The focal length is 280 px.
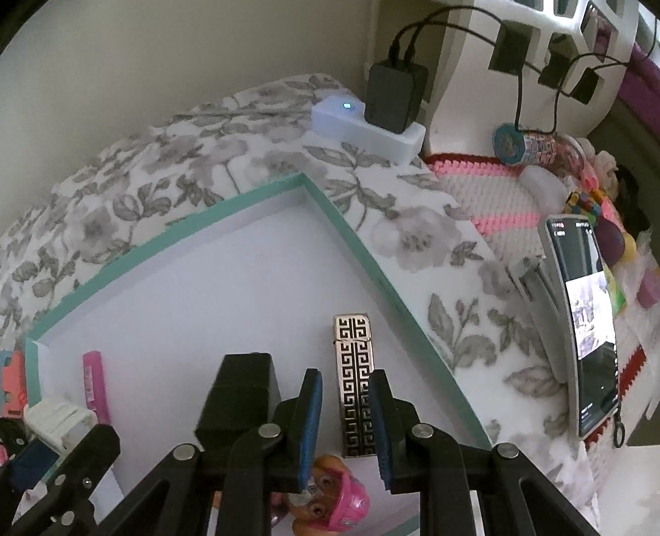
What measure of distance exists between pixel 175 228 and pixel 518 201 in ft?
1.100

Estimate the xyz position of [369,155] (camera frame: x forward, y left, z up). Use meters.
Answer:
(0.262, -0.037, 0.111)

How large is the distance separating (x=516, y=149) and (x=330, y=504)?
1.207 feet

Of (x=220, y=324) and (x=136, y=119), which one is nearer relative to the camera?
(x=220, y=324)

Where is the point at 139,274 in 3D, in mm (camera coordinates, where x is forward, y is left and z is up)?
(183, 147, -1)

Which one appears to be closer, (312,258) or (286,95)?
(312,258)

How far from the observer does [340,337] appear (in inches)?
5.87

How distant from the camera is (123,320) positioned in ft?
0.557

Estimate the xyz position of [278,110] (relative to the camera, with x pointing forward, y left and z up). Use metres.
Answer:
(0.314, 0.066, 0.200)

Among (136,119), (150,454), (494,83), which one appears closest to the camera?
(150,454)

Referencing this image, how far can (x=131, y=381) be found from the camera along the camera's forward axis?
148mm

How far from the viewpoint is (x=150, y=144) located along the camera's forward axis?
11.64 inches

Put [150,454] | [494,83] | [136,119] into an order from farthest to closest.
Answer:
[136,119], [494,83], [150,454]

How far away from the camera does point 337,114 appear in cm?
25.6

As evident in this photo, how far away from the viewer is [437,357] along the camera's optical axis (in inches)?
5.39

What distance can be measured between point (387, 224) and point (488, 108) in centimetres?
20.2

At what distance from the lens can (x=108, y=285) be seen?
17.0 centimetres

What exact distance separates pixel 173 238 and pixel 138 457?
0.155 metres

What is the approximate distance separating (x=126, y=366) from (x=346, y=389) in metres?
0.155

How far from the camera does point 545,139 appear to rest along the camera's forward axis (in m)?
0.247

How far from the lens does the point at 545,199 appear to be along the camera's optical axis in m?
0.254

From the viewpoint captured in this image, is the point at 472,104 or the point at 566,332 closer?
the point at 566,332

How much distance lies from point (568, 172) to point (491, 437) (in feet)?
1.152
